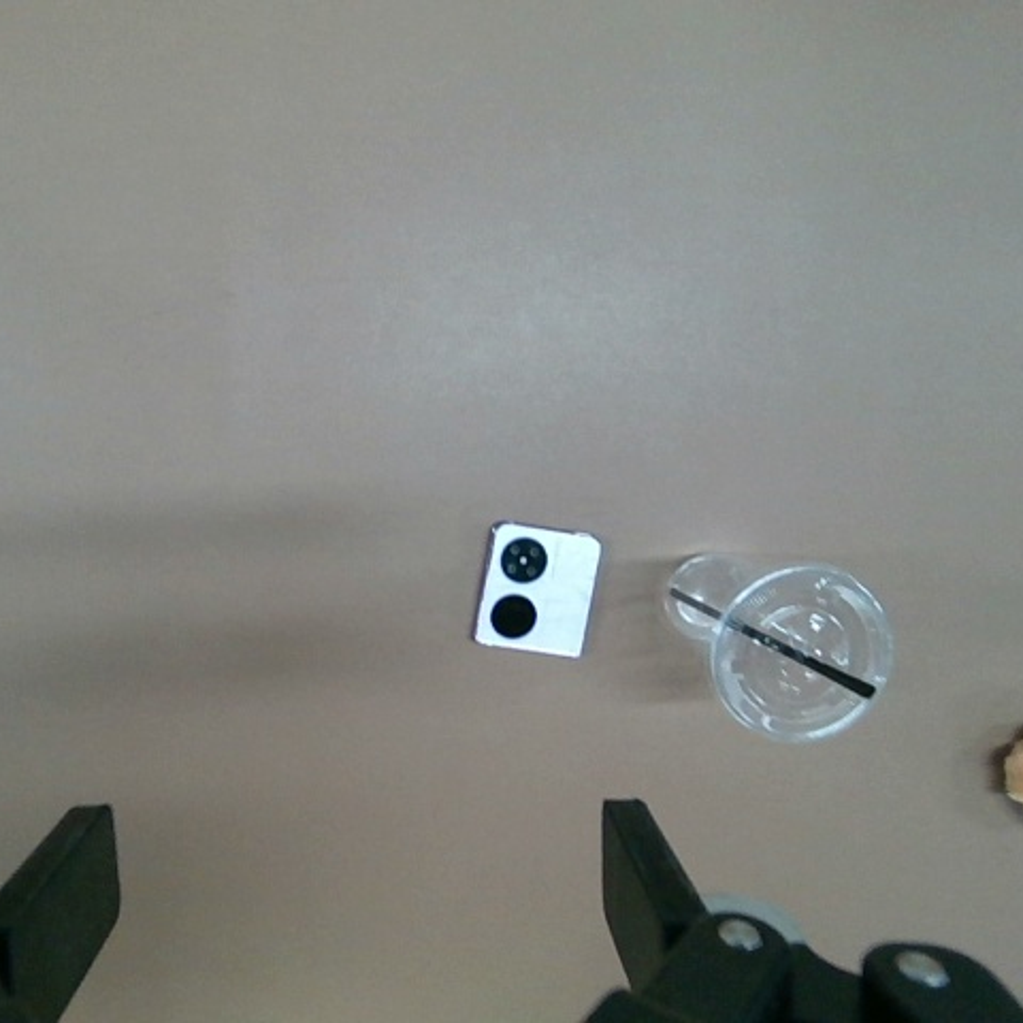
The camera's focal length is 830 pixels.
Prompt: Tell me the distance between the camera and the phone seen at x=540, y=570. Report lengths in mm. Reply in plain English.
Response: Judging by eye, the phone seen at x=540, y=570 is 559 mm from the camera.

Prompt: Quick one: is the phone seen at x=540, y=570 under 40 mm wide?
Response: no

